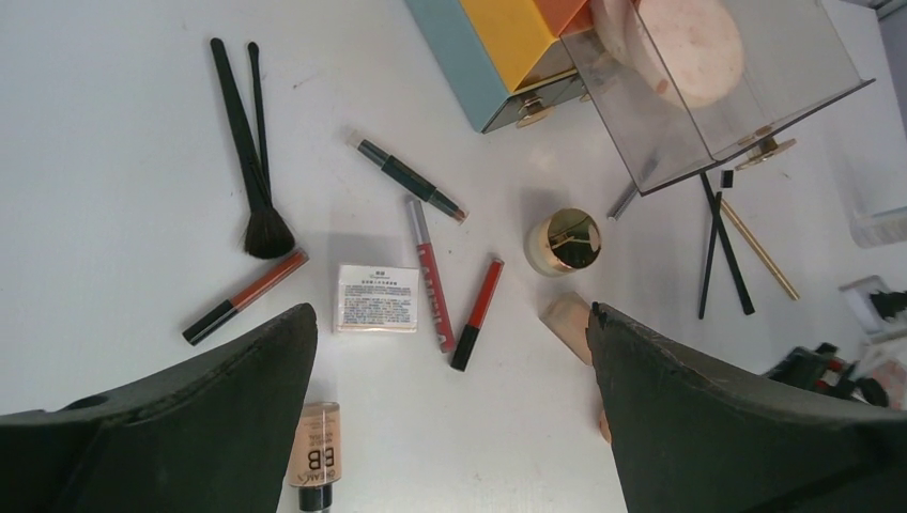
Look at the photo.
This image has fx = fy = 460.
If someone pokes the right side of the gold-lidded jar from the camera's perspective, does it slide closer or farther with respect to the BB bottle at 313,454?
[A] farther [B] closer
[B]

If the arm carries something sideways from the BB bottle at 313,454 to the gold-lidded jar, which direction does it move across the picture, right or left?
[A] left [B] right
[B]

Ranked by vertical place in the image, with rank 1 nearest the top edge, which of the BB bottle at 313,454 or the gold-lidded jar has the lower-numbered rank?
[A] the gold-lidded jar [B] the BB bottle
[A]

